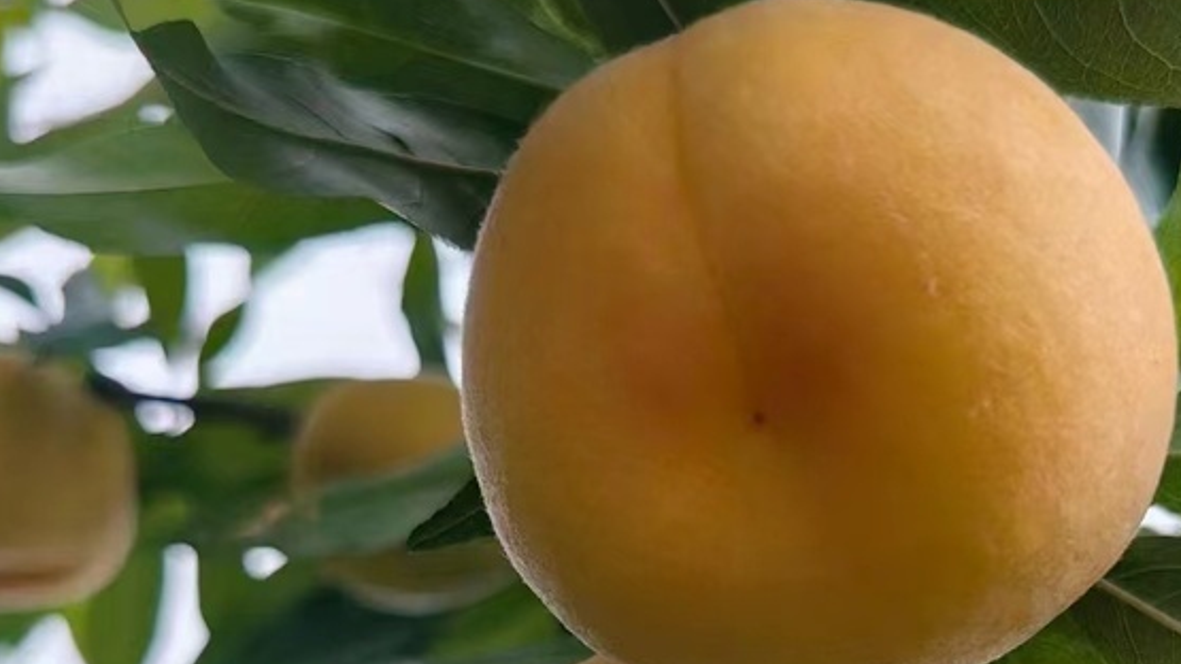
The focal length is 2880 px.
range to the yellow peach near [816, 354]: 0.270 m
